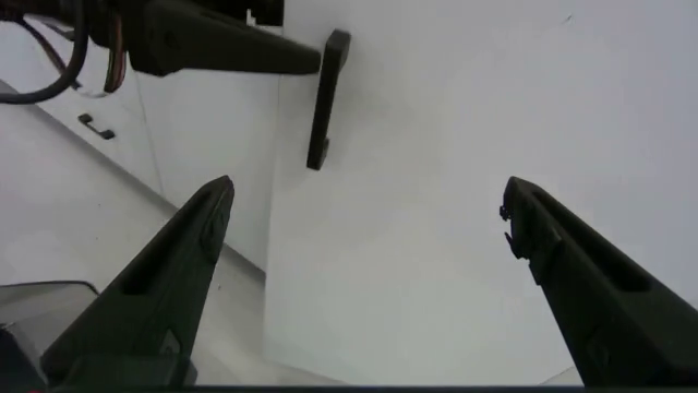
measured depth of the surface at (263, 140)	50.8 centimeters
3D dist the door at (437, 218) to the surface at (625, 23)	22.6 centimeters
the door at (437, 218) z distance from camera	38.5 centimeters
viewer distance to the surface at (629, 224)	27.7 centimeters
front-most of the surface at (209, 313), the surface at (625, 23)	the surface at (625, 23)
the surface at (537, 366) observed depth	42.4 centimeters
the surface at (637, 91) range from camera	23.0 centimeters
the surface at (456, 365) depth estimate	51.6 centimeters
